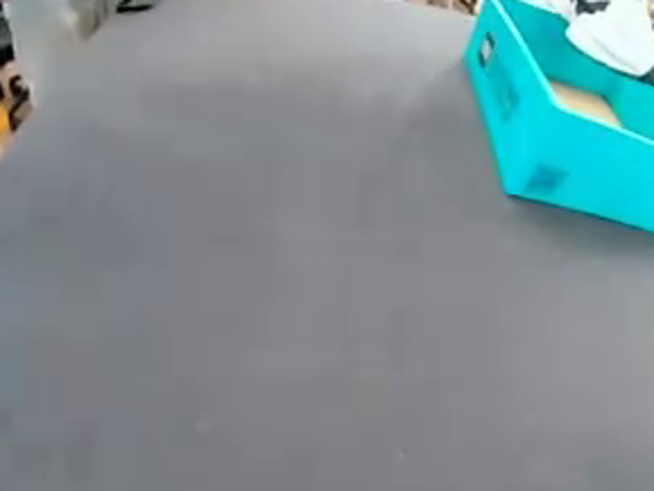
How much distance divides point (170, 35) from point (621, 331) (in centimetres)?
78.9

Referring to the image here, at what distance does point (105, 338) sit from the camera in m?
0.38

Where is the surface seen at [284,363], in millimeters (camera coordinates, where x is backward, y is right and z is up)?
(-385, -36, -97)

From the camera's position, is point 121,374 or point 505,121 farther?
point 505,121

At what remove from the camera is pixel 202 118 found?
57.8 centimetres

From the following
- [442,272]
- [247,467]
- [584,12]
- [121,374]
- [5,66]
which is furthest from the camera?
[5,66]

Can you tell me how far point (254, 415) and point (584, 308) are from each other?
0.36 meters

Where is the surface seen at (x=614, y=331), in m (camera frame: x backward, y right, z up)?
(-0.451, 0.316, -0.080)

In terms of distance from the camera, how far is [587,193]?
53.2 cm

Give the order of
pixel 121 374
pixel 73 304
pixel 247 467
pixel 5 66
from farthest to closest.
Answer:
pixel 5 66 > pixel 73 304 > pixel 121 374 > pixel 247 467

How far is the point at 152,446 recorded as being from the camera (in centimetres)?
32.8

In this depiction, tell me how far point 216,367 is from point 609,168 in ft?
1.59

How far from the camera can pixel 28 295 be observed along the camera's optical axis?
398 mm

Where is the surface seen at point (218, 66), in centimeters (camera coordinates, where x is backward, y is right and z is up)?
(-66.4, -15.9, 27.1)

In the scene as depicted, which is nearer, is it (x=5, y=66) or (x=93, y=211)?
(x=93, y=211)

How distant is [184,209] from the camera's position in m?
0.48

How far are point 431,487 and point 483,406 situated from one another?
8.9 cm

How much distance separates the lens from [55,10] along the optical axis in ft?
2.60

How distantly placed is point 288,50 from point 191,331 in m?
0.50

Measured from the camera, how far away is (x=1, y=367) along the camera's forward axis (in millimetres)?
349

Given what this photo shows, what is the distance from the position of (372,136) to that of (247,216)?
0.661ft

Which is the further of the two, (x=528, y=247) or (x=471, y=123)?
(x=471, y=123)

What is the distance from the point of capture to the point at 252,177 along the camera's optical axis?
1.697ft
